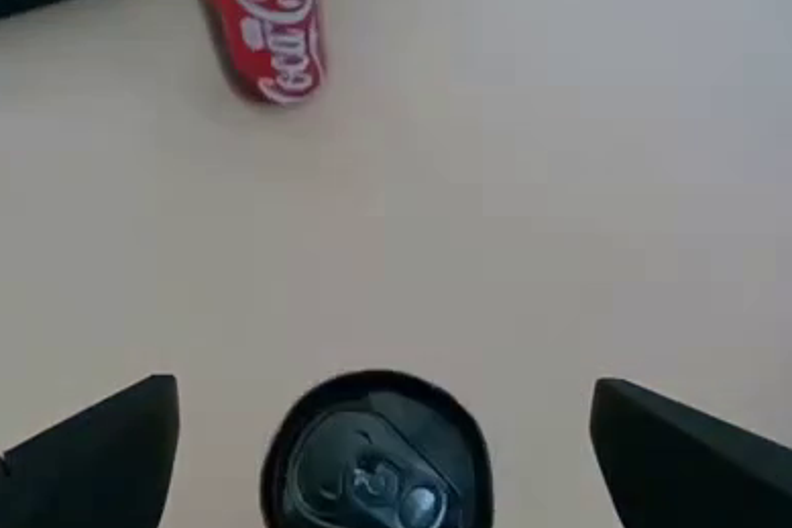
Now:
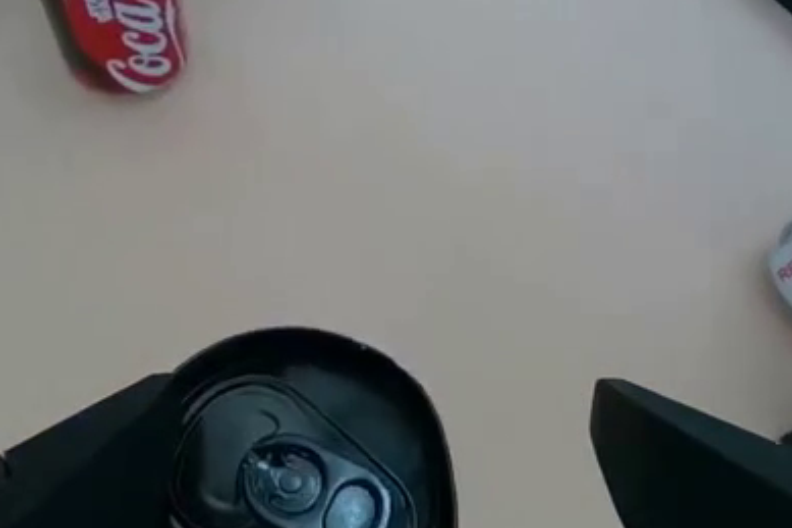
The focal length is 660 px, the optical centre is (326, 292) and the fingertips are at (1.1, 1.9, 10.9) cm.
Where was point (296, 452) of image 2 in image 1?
[382, 461]
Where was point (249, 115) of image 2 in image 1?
[380, 125]
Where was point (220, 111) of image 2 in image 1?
[355, 121]
